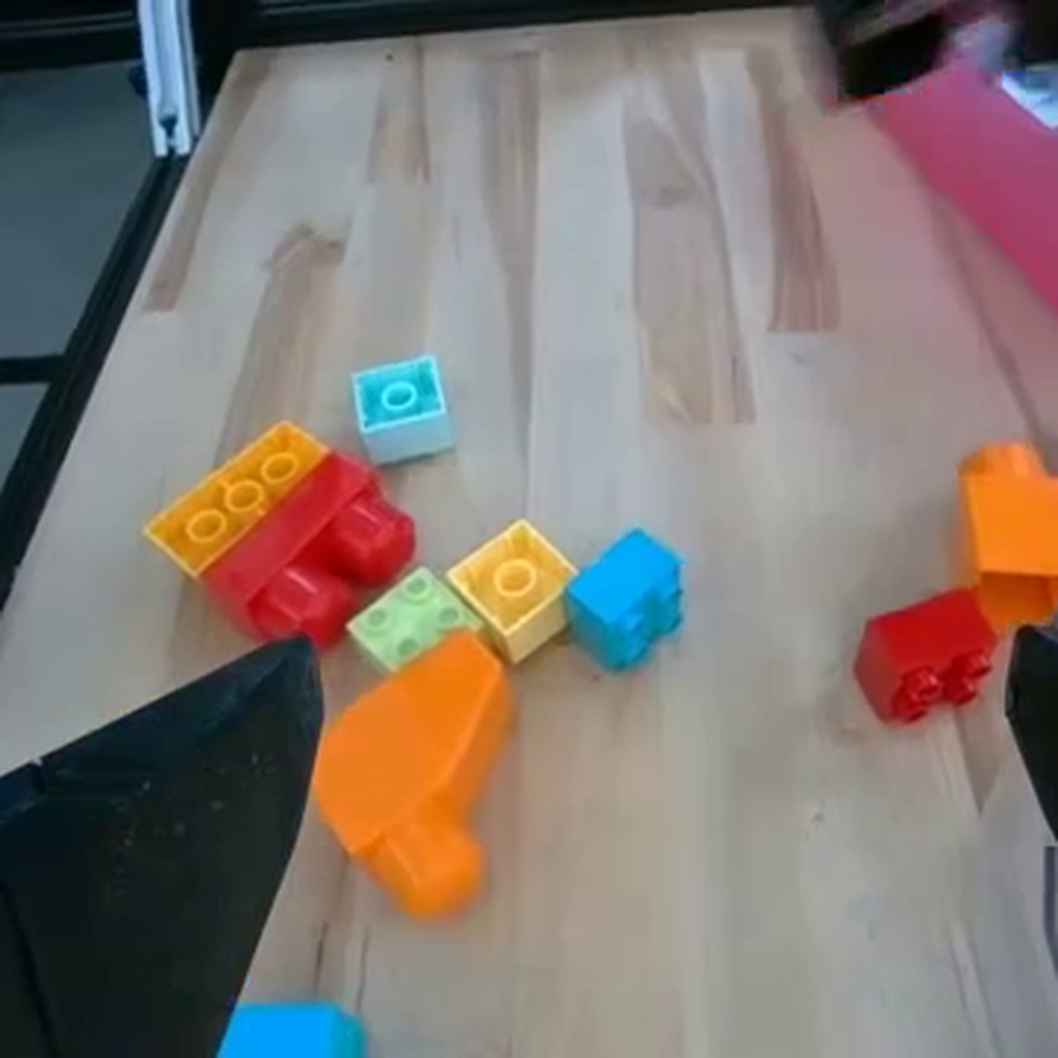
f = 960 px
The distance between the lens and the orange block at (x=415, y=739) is 10.4 in.
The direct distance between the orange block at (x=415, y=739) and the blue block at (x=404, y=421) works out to 5.2 in.
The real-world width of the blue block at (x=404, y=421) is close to 1.3 in.
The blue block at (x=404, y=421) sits 13.8 in from the camera.
